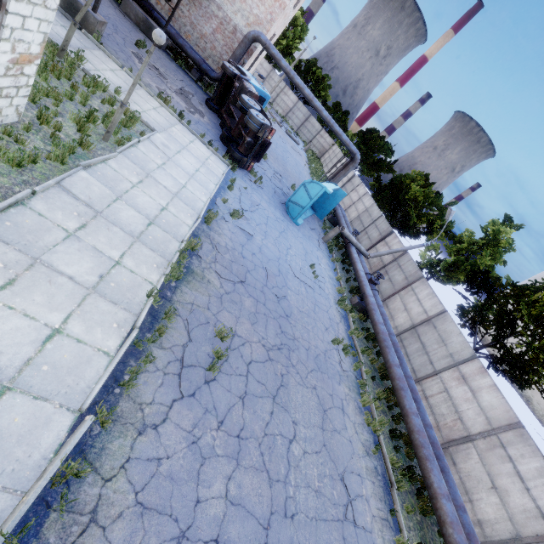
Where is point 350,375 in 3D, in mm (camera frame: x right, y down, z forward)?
(3121, 4099, 10797)

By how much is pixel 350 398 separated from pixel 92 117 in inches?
489

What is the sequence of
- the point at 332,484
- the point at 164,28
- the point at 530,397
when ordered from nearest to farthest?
the point at 332,484
the point at 164,28
the point at 530,397

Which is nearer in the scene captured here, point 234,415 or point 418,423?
point 234,415

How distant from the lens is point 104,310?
209 inches

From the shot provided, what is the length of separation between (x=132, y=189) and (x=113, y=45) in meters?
10.5

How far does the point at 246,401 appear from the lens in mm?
6449

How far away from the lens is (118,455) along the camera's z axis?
4152 mm

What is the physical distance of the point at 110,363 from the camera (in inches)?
190

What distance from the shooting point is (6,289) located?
172 inches

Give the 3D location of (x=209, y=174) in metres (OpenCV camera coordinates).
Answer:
(-2.82, -4.40, 12.30)

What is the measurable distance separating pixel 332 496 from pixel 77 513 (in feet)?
18.3

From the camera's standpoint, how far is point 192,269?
7.78m

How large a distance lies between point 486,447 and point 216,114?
74.7ft

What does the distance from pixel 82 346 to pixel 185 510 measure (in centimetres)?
317

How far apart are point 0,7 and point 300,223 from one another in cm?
1420

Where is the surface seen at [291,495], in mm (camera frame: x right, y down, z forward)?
(410, 4806, 5836)

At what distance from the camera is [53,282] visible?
4.92 m

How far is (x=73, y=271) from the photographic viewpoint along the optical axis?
17.3 ft

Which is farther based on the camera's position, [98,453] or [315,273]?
[315,273]

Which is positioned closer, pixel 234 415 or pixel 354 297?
pixel 234 415

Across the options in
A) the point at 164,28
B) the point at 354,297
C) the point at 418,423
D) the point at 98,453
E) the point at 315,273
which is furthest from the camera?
the point at 164,28

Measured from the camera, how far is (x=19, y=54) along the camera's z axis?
17.2 ft
